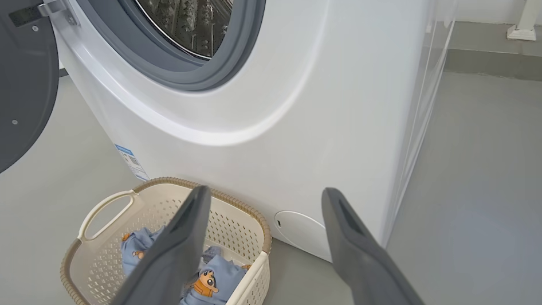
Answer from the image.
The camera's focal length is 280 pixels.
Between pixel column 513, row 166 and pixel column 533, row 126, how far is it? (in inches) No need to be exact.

~6 inches

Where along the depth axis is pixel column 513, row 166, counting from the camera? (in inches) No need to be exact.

~21 inches

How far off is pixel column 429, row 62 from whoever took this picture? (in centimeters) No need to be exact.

~26 centimeters

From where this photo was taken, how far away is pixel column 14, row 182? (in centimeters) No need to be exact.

~74 centimeters

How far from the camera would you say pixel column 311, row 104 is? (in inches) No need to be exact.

~10 inches

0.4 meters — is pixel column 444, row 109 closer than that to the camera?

nope

